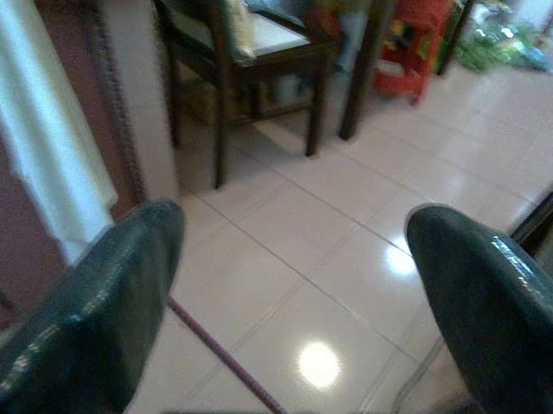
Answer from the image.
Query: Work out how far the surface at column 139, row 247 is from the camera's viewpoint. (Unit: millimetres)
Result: 71 millimetres.
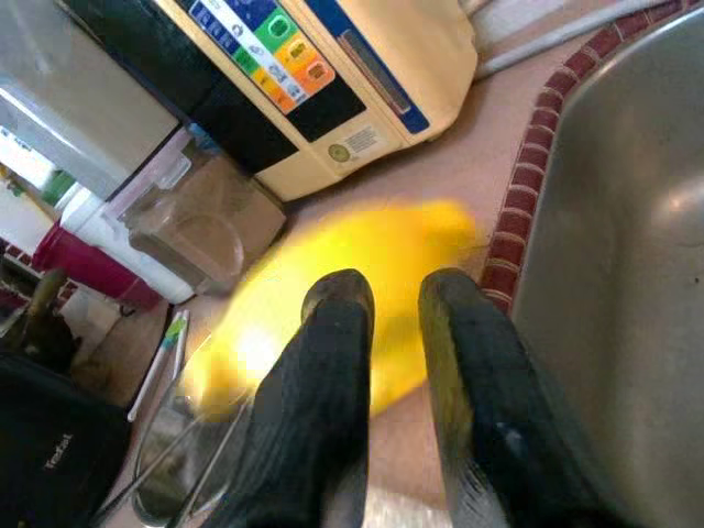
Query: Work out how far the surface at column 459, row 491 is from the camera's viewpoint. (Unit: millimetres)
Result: 66 millimetres.
